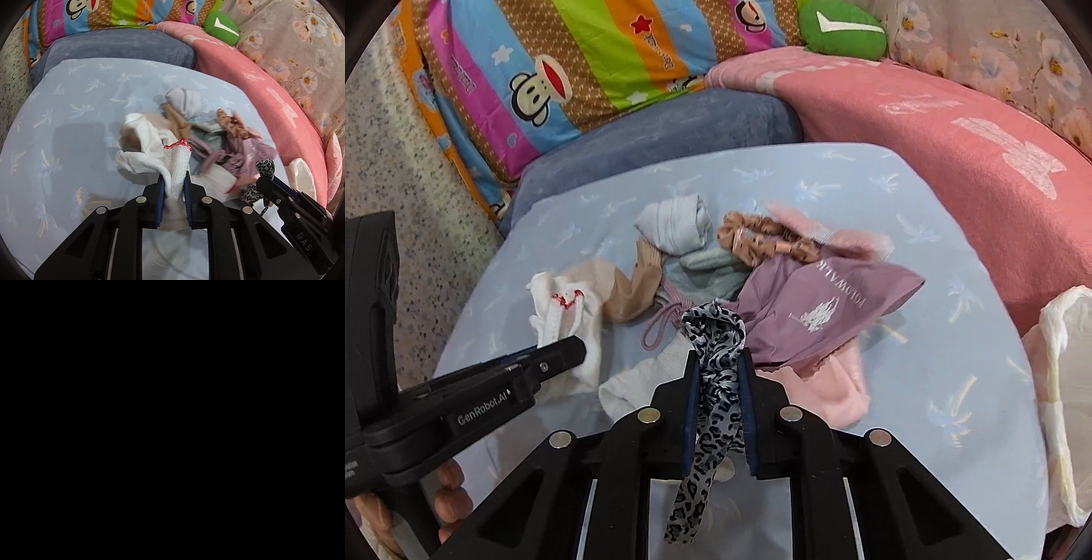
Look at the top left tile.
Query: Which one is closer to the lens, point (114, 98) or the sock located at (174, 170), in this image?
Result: the sock located at (174, 170)
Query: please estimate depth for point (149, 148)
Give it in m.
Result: around 0.112 meters
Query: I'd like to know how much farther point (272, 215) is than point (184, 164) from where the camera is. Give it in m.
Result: around 0.071 meters
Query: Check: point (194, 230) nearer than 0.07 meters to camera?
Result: no
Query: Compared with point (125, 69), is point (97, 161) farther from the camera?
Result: no
